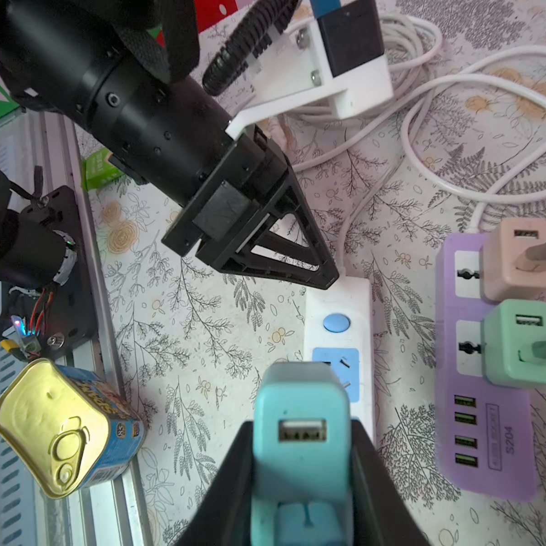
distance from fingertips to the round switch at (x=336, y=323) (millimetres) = 138
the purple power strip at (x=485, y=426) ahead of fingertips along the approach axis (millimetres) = 64
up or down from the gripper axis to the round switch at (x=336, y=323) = down
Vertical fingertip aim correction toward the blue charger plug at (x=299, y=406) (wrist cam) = up
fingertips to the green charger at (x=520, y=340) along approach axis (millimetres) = 64
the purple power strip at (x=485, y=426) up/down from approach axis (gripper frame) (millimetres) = 80 down
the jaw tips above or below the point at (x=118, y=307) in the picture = below
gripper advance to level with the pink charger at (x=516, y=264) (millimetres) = 91
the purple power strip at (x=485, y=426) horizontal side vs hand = right
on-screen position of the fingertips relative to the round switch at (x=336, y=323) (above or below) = below
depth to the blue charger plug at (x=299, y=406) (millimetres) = 78
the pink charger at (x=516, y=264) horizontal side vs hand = right
